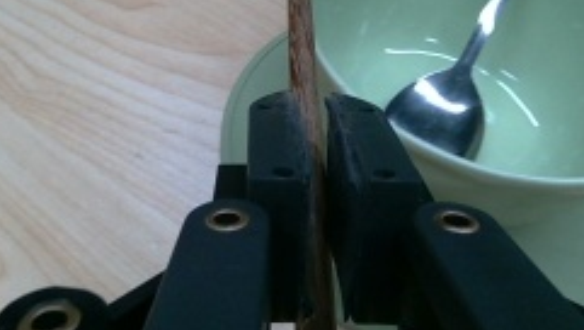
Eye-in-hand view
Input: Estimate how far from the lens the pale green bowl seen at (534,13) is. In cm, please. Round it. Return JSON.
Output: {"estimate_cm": 20}
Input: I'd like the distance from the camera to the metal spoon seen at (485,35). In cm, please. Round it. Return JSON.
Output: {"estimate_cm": 19}
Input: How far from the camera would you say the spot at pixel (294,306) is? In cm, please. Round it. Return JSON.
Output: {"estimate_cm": 8}
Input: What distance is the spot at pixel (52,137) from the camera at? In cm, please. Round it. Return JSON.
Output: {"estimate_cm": 20}
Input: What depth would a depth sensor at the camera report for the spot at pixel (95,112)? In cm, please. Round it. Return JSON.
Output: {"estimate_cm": 21}
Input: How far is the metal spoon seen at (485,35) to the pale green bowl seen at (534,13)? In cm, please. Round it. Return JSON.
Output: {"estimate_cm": 3}
